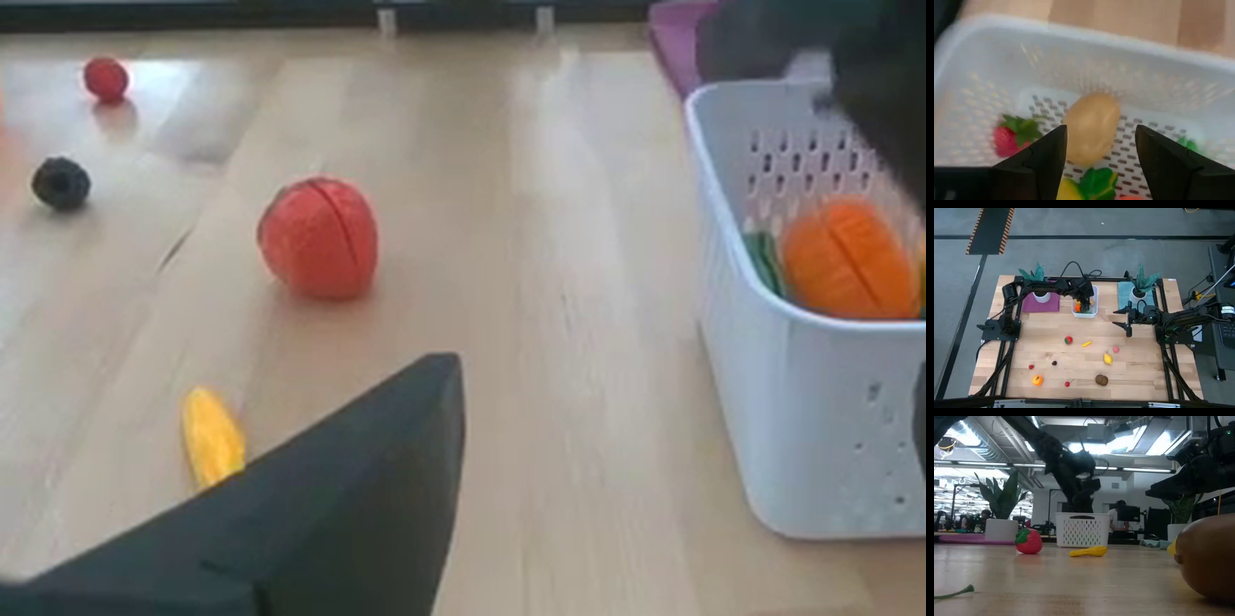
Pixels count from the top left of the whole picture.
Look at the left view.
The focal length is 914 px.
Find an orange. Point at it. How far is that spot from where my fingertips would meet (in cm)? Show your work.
Where the fingertips would meet: pixel (690, 420), depth ≈ 10.9 cm
Orange: pixel (848, 257), depth ≈ 31.5 cm
Forward = object depth - fingertip depth = 31.5 - 10.9 = 20.6 cm
Right of the fingertips ≈ 7.5 cm
Down from the fingertips ≈ -2.1 cm
Total distance = sqrt(forward^2 + right^2 + down^2) = sqrt(20.6^2 + 7.5^2 + (-2.1)^2) = 22.0 cm
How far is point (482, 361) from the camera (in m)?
0.340
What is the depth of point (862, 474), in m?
0.246
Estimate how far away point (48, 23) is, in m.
0.629
